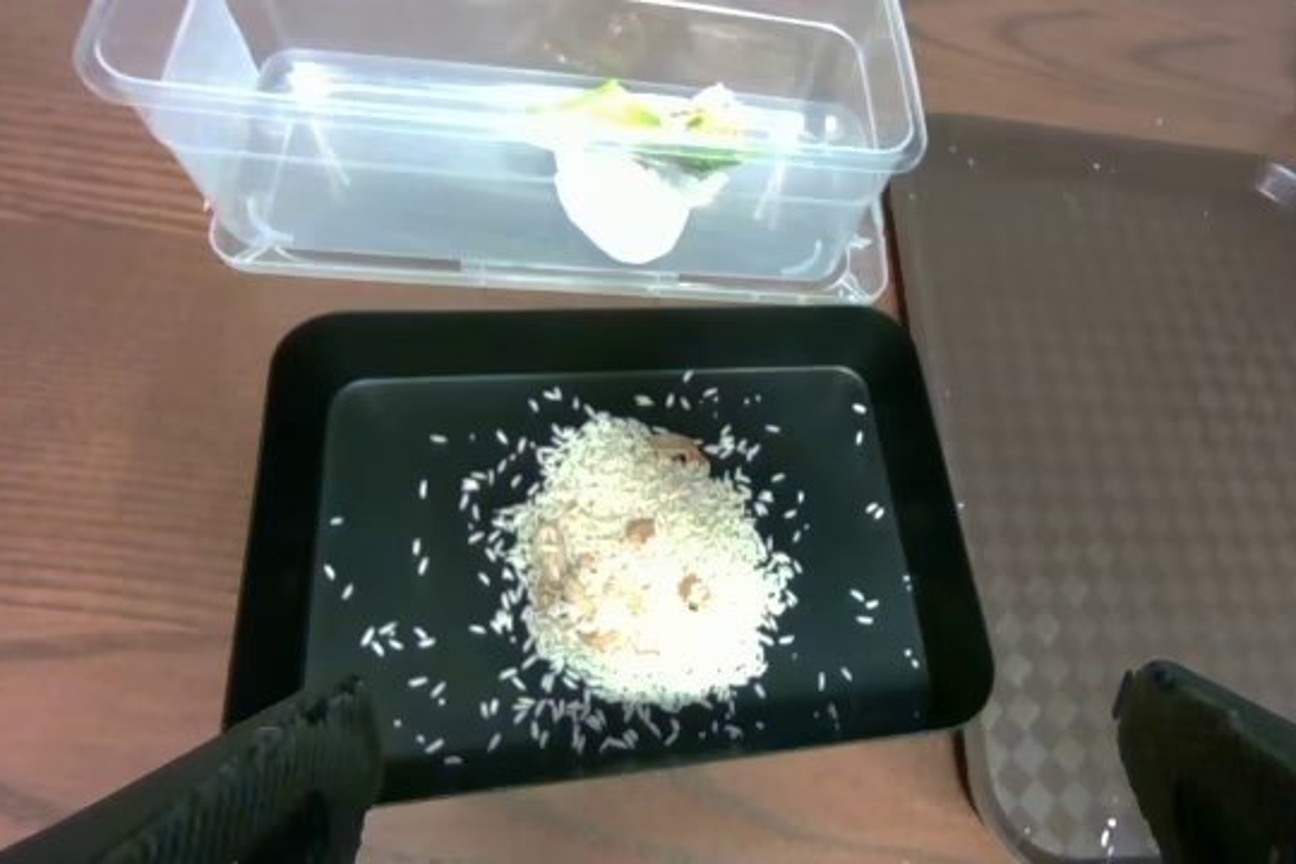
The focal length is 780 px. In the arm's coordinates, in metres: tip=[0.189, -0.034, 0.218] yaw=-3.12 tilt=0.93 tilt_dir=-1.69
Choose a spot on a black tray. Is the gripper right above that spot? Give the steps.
Black tray: at (387, 380)
Spot straight below the gripper: (622, 781)
Error right in the picture: about -0.117 m
Error up in the picture: about 0.161 m
Picture right, in the arm's axes = (cos(yaw), sin(yaw)) = (cos(-3.12), sin(-3.12)) = (-1.000, -0.022)
Picture up, in the arm's axes = (-sin(yaw), cos(yaw)) = (0.022, -1.000)
Move = error right * picture right + error up * picture up = -0.117 * (-1.000, -0.022) + 0.161 * (0.022, -1.000) = (0.121, -0.158) m
Target = tip + move = (0.189, -0.034) + (0.121, -0.158) = (0.310, -0.192) m
Length of the move = sqrt(0.121^2 + (-0.158)^2) = 0.199 m
Lined up (within 0.02 m)? 0.199 >= 0.02, so no
